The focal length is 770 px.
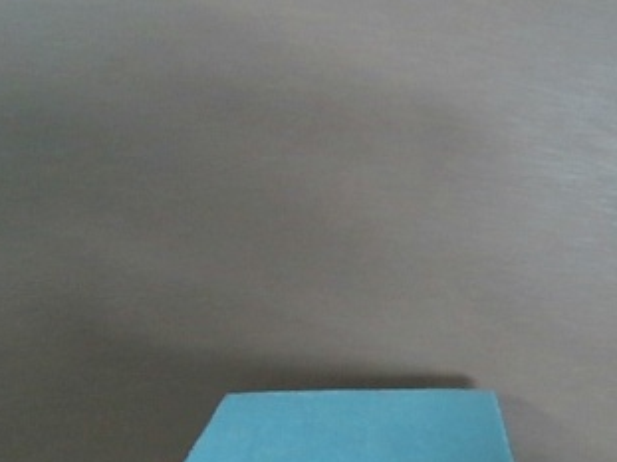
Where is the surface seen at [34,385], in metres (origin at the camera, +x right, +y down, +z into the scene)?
(-0.066, 0.038, 0.193)

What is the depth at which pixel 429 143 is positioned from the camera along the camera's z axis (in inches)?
6.81

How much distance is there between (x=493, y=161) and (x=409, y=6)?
0.038 metres

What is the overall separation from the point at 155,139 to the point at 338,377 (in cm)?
6.9

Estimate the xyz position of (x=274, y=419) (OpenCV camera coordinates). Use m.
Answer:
(-0.007, 0.039, 0.160)

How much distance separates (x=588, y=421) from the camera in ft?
0.576

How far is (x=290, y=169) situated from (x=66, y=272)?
0.192 feet

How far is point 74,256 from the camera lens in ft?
0.614

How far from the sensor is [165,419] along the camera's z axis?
0.189 m

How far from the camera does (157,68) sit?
7.06 inches

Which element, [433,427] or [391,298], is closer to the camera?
[433,427]

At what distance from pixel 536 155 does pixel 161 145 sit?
0.279 ft

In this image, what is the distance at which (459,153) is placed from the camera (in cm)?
17.2

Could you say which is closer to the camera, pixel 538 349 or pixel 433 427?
pixel 433 427

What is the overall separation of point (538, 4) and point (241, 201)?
0.079 metres

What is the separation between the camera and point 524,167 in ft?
0.560

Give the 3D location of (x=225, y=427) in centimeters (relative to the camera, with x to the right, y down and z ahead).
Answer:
(-1.7, 4.0, 15.6)

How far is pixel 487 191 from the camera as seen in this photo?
0.566 ft

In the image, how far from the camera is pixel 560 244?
0.563 feet

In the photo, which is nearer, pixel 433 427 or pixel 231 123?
pixel 433 427

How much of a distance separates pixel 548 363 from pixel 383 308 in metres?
0.041
